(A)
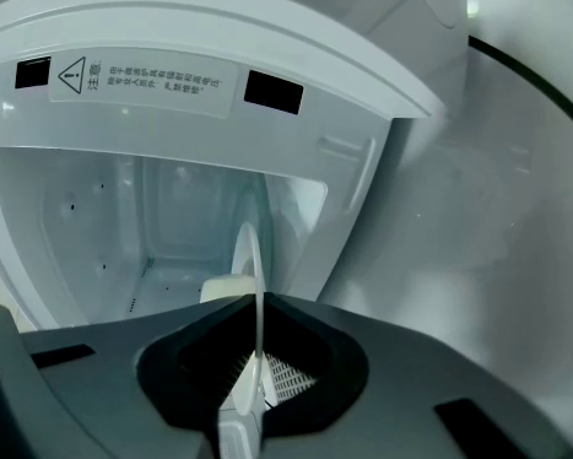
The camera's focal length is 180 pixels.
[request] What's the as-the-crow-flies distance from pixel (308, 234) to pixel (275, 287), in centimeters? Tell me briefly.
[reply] It's about 6.2 cm.
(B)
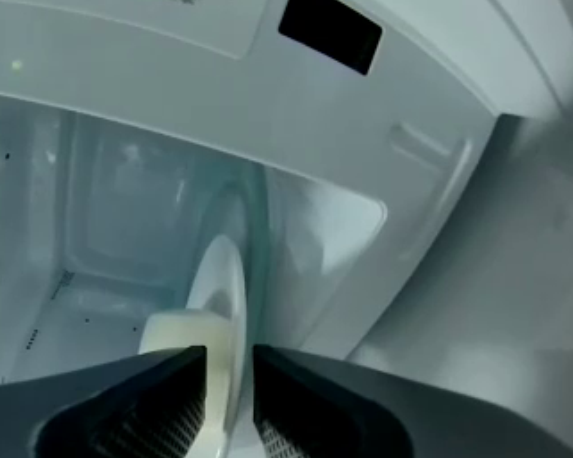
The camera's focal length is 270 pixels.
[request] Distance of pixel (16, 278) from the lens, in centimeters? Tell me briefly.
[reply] That's 20.8 cm.
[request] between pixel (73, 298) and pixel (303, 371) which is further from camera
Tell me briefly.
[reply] Farther: pixel (73, 298)
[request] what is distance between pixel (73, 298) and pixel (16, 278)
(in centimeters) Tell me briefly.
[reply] Roughly 8.7 cm in a straight line.
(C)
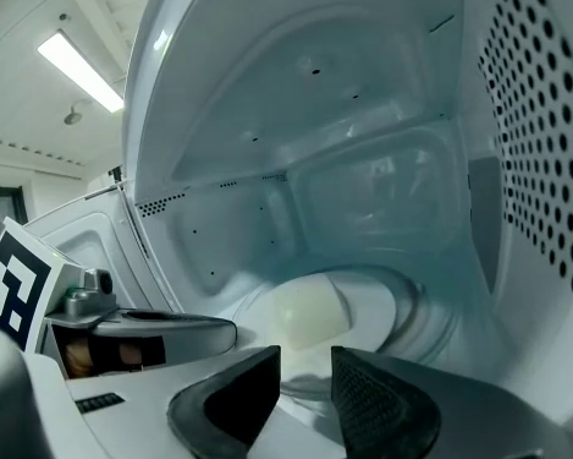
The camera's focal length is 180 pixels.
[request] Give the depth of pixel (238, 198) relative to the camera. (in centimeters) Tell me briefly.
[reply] Depth: 29.8 cm.
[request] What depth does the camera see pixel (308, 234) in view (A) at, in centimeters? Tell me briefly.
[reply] About 11.1 cm.
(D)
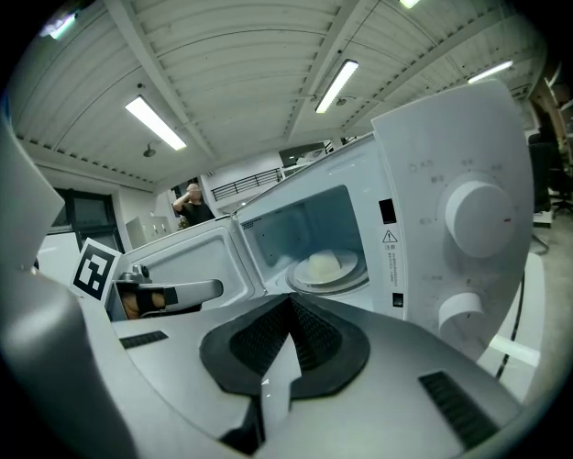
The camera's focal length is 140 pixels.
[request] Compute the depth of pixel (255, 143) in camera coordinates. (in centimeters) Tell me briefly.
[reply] About 318.4 cm.
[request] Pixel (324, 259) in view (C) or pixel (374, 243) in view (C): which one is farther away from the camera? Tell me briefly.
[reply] The more distant is pixel (324, 259) in view (C).
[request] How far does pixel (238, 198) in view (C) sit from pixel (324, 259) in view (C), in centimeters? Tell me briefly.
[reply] They're about 18.9 cm apart.
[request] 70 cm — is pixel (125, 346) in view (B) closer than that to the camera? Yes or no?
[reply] yes
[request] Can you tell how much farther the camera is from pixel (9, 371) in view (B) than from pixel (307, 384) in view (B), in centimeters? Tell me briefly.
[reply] Pixel (9, 371) in view (B) sits 8.6 cm further back.
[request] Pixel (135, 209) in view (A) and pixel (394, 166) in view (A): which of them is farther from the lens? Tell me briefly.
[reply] Pixel (135, 209) in view (A) is further.
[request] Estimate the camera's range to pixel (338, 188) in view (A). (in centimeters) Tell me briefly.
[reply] 9.7 cm.
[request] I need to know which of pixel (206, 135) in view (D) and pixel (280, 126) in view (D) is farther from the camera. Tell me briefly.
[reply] Pixel (280, 126) in view (D) sits farther back.
